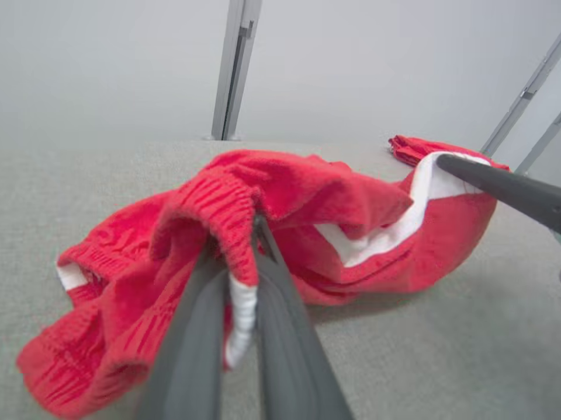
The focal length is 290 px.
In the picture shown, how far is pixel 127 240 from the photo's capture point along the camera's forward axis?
18.1 centimetres

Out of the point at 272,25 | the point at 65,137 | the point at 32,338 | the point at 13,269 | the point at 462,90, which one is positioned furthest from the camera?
the point at 462,90

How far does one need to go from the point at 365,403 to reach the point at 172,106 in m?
0.637

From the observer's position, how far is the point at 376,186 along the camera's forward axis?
0.488 feet

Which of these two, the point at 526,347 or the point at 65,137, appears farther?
the point at 65,137

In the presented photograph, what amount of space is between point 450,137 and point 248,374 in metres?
1.173

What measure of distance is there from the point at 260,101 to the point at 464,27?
0.603 m

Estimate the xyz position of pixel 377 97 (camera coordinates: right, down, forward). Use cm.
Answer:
(27.8, -32.3, 84.3)

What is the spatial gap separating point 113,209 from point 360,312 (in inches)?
8.21

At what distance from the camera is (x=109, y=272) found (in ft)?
0.517

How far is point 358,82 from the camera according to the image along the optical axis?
30.91 inches

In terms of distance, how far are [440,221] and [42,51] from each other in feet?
2.185

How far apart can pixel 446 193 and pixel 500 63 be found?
1.030 metres

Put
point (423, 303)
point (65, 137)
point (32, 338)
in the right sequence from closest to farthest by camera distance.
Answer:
point (32, 338) < point (423, 303) < point (65, 137)

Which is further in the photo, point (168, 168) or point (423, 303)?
point (168, 168)

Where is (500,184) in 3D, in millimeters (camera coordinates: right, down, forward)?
(140, -17, 194)

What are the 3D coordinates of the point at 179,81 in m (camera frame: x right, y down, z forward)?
(-0.217, -0.279, 0.591)

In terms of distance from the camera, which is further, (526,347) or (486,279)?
(486,279)

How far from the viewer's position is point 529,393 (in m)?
0.217

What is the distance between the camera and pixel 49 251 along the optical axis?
17.5cm

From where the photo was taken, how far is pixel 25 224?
18.6 cm

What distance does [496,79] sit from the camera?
0.984m

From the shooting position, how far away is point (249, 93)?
680 millimetres
